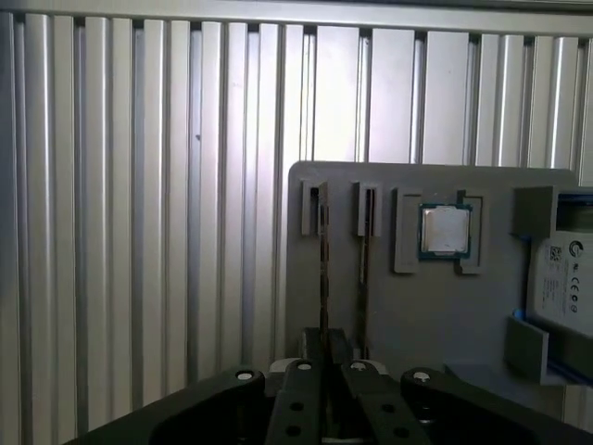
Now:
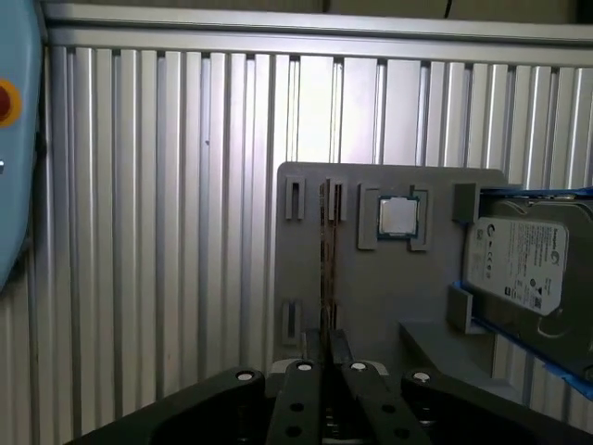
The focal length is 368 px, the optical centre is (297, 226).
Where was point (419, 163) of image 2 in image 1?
[467, 163]
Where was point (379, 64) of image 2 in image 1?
[416, 38]
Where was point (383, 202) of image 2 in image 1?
[426, 212]
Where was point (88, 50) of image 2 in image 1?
[42, 17]
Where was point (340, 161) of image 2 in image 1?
[368, 160]
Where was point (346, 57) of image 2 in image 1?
[374, 29]
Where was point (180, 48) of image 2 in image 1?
[162, 16]
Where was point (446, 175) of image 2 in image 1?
[504, 178]
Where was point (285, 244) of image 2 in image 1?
[299, 266]
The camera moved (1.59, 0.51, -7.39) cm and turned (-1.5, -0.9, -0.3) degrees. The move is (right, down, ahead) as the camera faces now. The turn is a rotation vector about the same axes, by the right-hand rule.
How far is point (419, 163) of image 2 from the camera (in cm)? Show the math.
In image 1: (467, 163)
Lens distortion: small
Corrected for the turn = (467, 163) rotated by (1.5, 0.9, 0.3) degrees = (475, 153)
Shift in x = 475 - 419 = 56 px
Pixels from centre = 475 - 297 = 178 px
Depth = (focal length * move right - pixels from centre * move ahead) / shift = (368 * 1.59 - 178 * (-7.39)) / 56 = (585.12 - (-1315.42)) / 56 = 1900.54 / 56 = 33.9 cm
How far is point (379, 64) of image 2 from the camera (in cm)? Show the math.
In image 1: (416, 38)
Lens distortion: small
Corrected for the turn = (416, 38) rotated by (1.5, 0.9, 0.3) degrees = (425, 25)
Shift in x = 425 - 379 = 46 px
Pixels from centre = 425 - 297 = 128 px
Depth = (focal length * move right - pixels from centre * move ahead) / shift = (368 * 1.59 - 128 * (-7.39)) / 46 = (585.12 - (-945.92)) / 46 = 1531.04 / 46 = 33.3 cm
